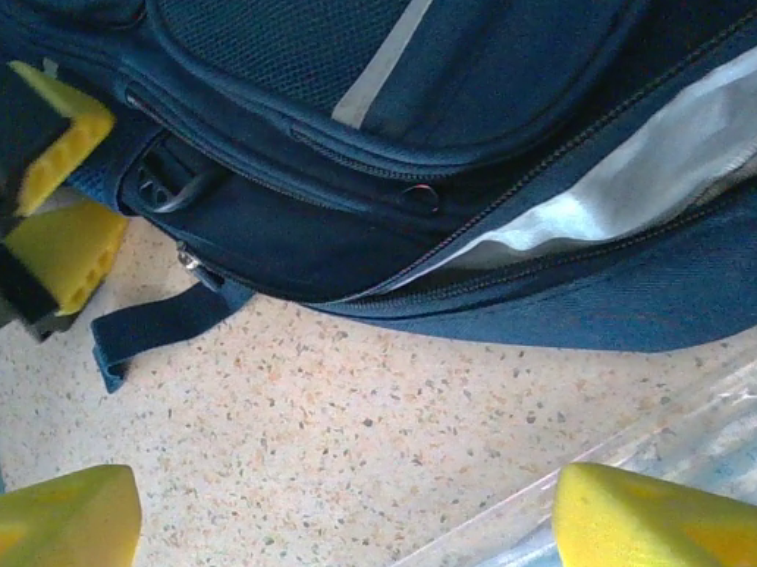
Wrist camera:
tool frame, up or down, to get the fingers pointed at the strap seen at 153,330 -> down
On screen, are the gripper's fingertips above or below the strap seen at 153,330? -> below
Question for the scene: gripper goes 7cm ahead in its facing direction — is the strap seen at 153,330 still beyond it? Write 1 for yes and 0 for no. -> 1
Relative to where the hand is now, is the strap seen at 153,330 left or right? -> left
